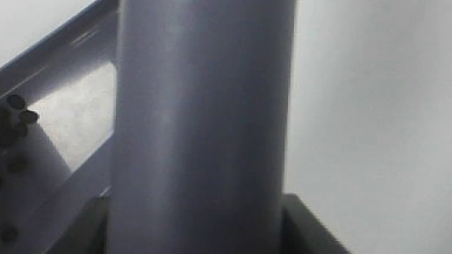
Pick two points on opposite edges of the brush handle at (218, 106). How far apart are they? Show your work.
True size ~ 2.9 cm
Edge pixels: (117, 100), (286, 111)
Size in pixels = sqrt((286 - 117)**2 + (111 - 100)**2) = 169 px
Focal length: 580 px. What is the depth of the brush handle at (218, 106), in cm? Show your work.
Distance = focal length * true size / size in pixels = 580 * 2.9 / 169 = 10.0 cm
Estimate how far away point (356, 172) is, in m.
0.321
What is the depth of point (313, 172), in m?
0.325
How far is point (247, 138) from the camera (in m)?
0.096
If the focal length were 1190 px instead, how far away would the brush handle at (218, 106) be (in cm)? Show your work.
Distance = focal length * true size / size in pixels = 1190 * 2.9 / 169 = 20.4 cm
